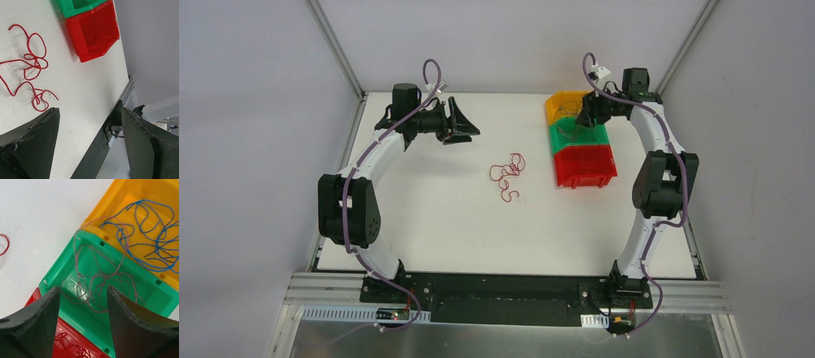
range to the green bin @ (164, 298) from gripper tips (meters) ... 0.133
